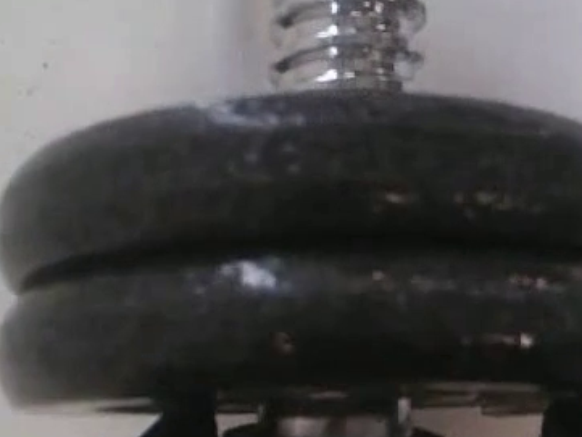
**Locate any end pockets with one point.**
The camera can't see the end pockets from here.

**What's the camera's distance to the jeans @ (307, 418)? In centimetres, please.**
I don't see any jeans in this image.

